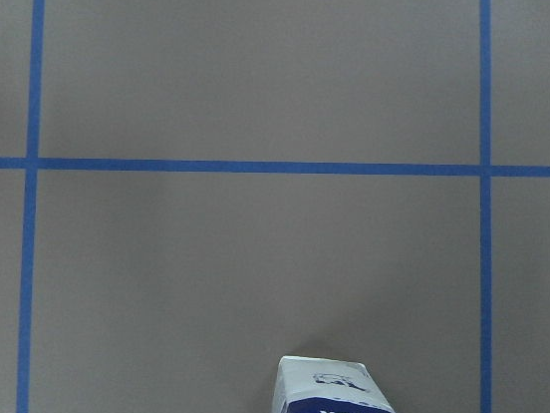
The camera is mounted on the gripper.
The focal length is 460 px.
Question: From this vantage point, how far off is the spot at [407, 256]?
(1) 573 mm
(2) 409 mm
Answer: (2) 409 mm

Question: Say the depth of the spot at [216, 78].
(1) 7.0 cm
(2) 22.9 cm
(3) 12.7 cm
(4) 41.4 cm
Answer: (4) 41.4 cm

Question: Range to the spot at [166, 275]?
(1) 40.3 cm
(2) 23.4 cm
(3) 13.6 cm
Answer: (1) 40.3 cm

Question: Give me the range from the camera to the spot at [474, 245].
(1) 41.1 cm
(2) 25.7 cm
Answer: (1) 41.1 cm

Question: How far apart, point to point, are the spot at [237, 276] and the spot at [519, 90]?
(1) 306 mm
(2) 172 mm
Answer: (1) 306 mm

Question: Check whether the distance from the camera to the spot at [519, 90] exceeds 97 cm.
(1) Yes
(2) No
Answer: (2) No

